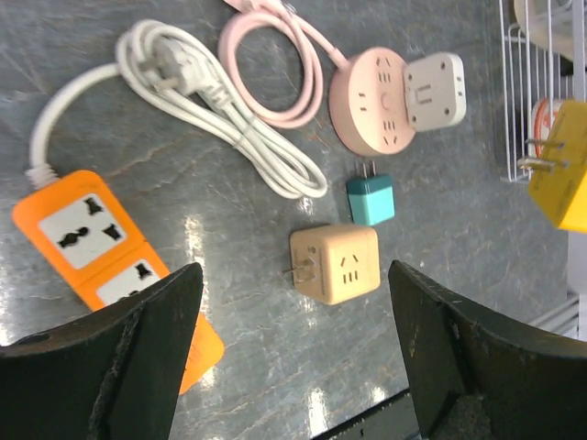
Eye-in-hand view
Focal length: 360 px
Input: How far is point (334, 360) to point (99, 72) in centimeters?
Output: Estimated: 32.0 cm.
Input: Range to point (334, 204) in centimeters?
Output: That's 35.4 cm.
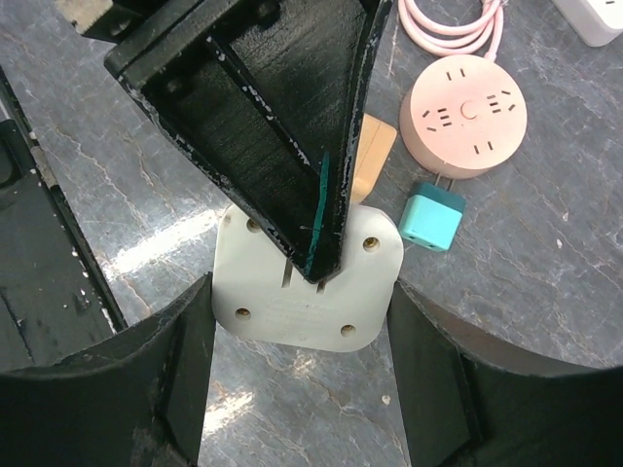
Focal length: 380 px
Input: How far is point (552, 91) to point (166, 167) in centimeters?
Output: Estimated: 35.6 cm.
Input: Range to point (105, 33) in centimeters?
Output: That's 7.7 cm.
